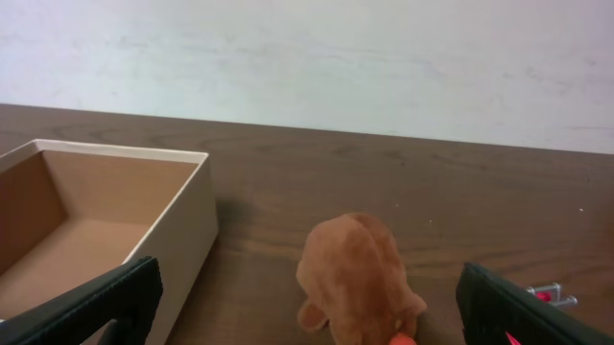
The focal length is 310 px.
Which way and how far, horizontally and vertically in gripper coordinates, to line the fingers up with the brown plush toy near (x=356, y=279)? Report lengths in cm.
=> 3.6 centimeters right, 8.8 centimeters down.
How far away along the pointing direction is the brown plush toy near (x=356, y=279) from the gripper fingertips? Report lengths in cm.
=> 9.5 centimeters.
